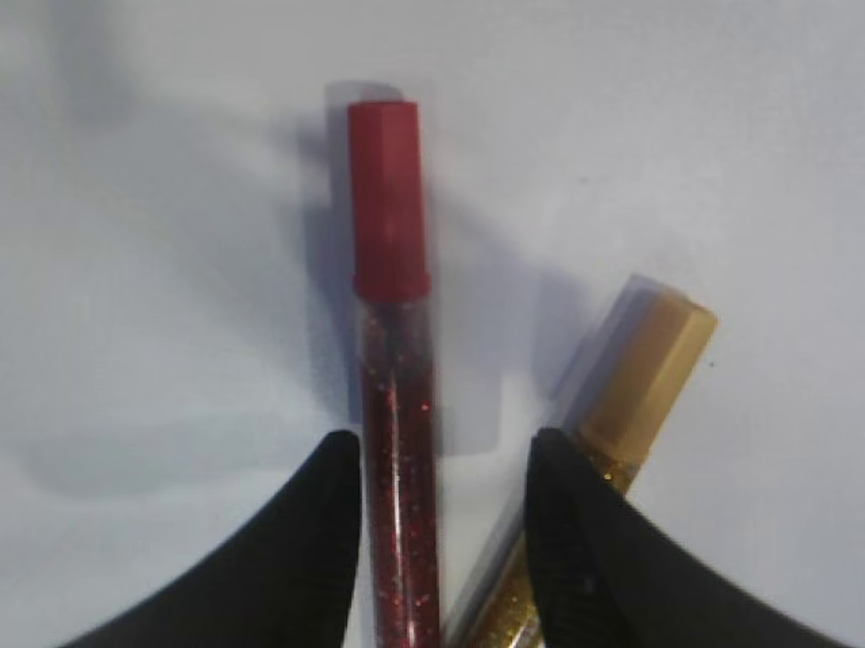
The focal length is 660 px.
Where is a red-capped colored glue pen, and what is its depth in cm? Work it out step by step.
Pixel: (392, 277)
Endpoints: (361, 376), (433, 373)
Apparent size = √((433 - 361)² + (376 - 373)²) = 72 px
Physical size ≈ 1.3 cm
Distance from the camera = focal length · physical size / apparent size = 660 · 1.3 / 72 = 11.9 cm
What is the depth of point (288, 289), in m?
0.123
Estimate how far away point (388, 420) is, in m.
0.123
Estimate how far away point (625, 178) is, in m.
0.120
